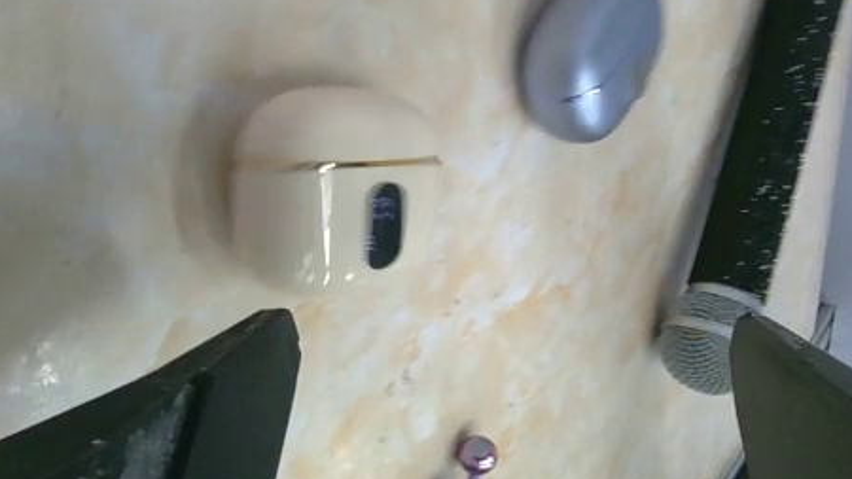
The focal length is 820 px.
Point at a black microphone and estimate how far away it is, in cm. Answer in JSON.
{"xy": [743, 235], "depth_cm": 39.5}
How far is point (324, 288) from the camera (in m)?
0.174
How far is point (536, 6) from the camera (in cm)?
25.6
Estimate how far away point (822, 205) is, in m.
0.688
